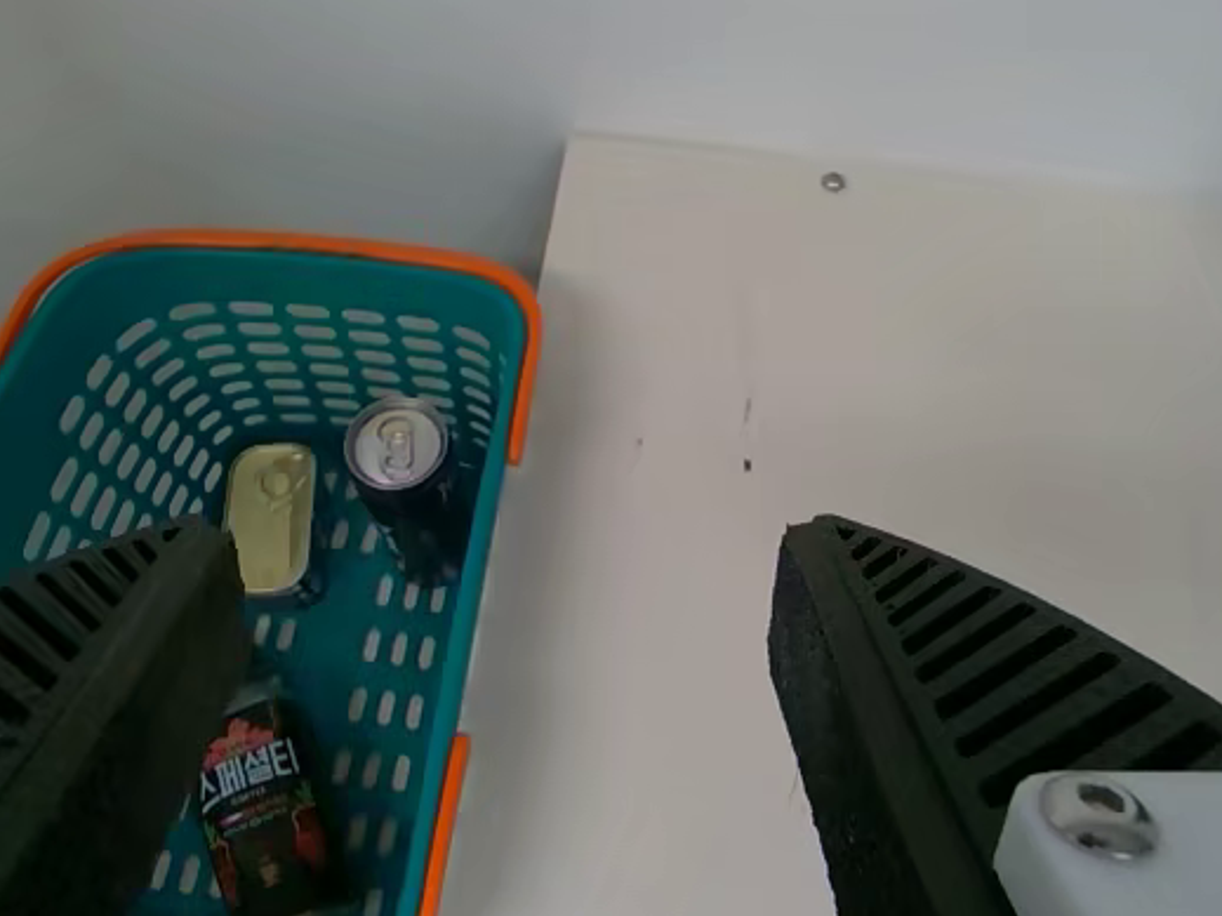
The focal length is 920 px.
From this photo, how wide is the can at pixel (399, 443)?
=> around 1.9 inches
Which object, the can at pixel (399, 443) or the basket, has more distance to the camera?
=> the basket
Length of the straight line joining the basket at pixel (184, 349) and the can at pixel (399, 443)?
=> around 6.9 inches
